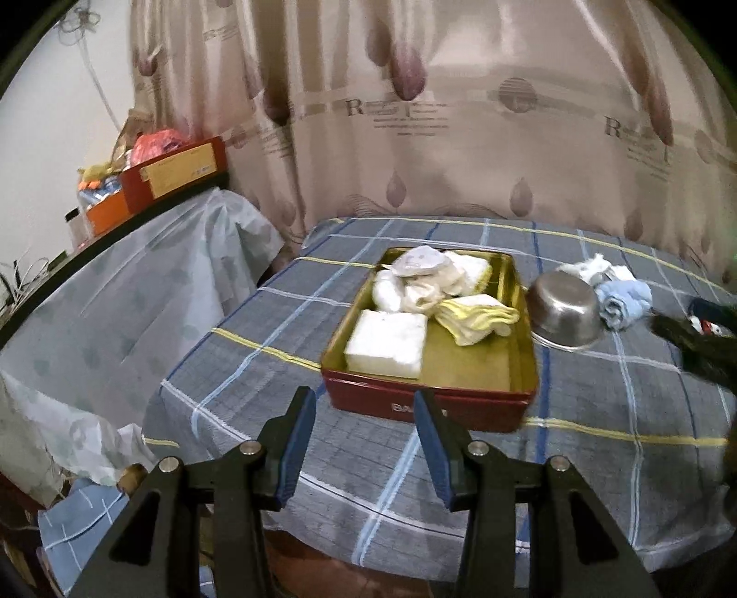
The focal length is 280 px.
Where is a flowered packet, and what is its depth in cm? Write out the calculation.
Pixel: (421, 262)
Endpoints: (391, 268), (445, 254)
Size in the image = √((445 − 391)² + (268 − 254)²) = 56 px
Real size ≈ 6.3 cm
Depth = focal length × real size ÷ size in the image = 280 × 6.3 ÷ 56 = 31.5 cm
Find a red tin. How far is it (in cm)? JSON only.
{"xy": [483, 411], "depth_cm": 18.8}
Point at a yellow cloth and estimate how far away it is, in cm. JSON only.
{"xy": [479, 317], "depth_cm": 26.2}
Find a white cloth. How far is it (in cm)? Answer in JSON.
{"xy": [594, 269], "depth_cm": 29.7}
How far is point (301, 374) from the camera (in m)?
0.283
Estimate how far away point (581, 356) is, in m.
0.237
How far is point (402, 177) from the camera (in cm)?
57.5
